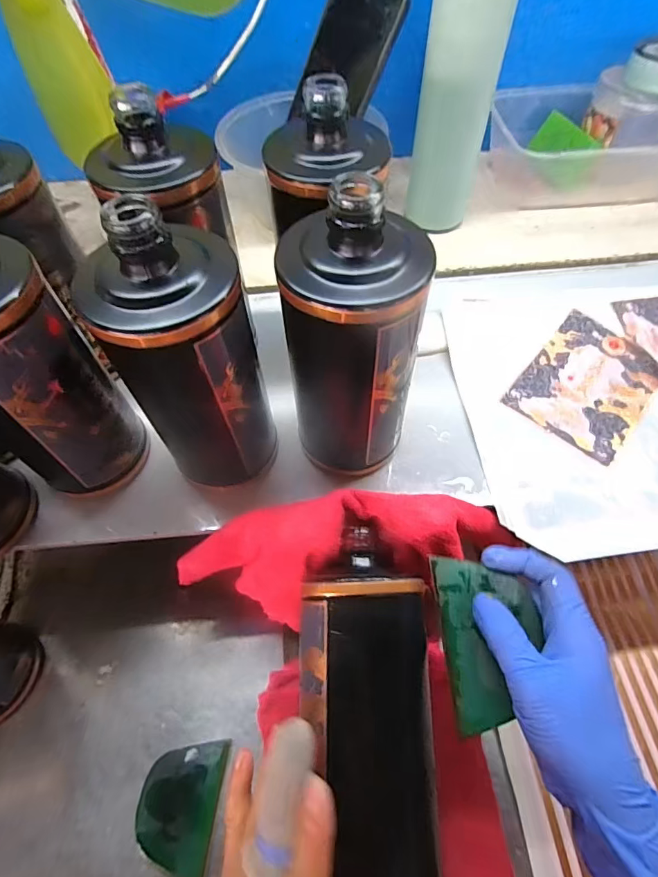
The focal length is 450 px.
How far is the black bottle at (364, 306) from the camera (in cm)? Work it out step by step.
Opposite edges: (372, 176), (314, 462)
Actual size ≈ 17.5 cm
Apparent size = √((372 - 314)² + (462 - 176)²) = 292 px
Distance = focal length × actual size / apparent size = 450 × 17.5 / 292 = 27.0 cm
